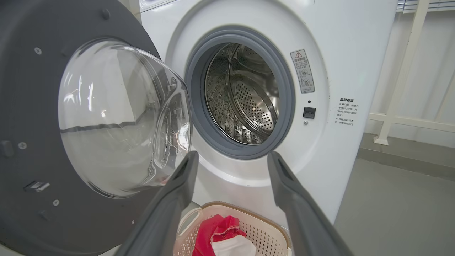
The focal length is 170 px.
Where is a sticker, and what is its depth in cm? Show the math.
Pixel: (297, 55)
Endpoints: (297, 51), (309, 92)
Apparent size = √((309 - 297)² + (92 - 51)²) = 43 px
Real size ≈ 8.1 cm
Depth = focal length · real size / apparent size = 170 · 8.1 / 43 = 32.0 cm
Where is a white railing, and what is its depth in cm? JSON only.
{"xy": [387, 117], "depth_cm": 86.9}
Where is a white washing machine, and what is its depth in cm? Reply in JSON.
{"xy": [275, 60], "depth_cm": 35.3}
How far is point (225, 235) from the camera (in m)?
0.411
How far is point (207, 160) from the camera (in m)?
0.588
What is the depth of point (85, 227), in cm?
22.6
